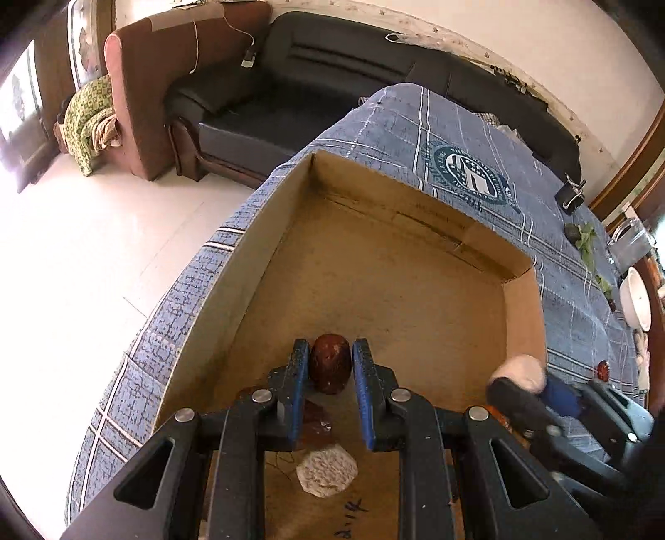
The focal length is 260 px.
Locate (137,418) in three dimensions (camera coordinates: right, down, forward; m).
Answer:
(-0.104, 0.074, 0.092)

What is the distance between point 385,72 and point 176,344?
1.288 meters

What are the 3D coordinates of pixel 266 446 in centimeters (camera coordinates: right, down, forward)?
(-2.0, 5.1, 6.5)

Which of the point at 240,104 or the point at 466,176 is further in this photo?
the point at 240,104

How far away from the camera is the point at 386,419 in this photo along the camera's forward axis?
0.071 metres

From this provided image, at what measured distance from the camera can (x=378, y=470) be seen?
0.106m

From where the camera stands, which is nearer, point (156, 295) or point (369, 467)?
point (369, 467)

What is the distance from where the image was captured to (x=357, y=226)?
0.175 m

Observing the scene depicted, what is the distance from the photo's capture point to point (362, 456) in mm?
108

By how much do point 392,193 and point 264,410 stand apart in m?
0.151

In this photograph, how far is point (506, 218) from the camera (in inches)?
9.77

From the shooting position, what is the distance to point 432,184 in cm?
24.1

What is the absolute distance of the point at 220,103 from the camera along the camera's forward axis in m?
0.821

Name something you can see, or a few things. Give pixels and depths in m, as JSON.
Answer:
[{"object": "cardboard box", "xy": [398, 270], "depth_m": 0.167}, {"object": "dark red date", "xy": [330, 367], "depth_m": 0.112}, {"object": "blue cloth", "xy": [477, 137], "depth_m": 0.365}]

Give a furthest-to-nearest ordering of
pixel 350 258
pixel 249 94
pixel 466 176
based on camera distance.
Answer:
pixel 249 94 → pixel 466 176 → pixel 350 258

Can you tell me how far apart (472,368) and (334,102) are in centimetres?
125.7

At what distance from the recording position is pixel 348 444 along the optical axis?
0.110 m

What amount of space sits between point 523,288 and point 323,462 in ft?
0.649
